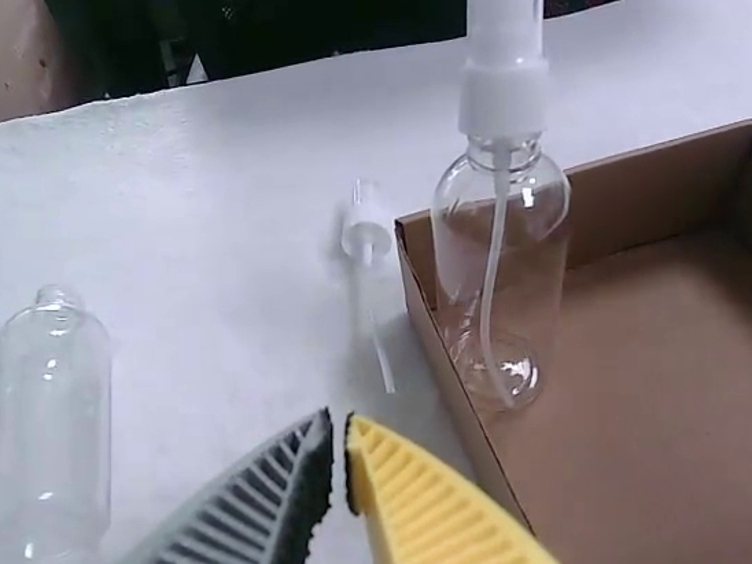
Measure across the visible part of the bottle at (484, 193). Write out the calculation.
Real span: about 3.8 cm
Opposite edges: (435, 193), (568, 193)
Span in the image = 568 - 435 = 133 px
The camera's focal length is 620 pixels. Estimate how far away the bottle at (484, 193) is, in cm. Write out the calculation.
Depth = focal length * real span / span in the image = 620 * 3.8 / 133 = 17.7 cm
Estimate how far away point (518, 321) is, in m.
0.205
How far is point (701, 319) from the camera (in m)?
0.244
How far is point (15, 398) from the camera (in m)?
0.260
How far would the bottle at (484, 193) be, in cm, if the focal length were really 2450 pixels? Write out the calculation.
Depth = focal length * real span / span in the image = 2450 * 3.8 / 133 = 70.0 cm
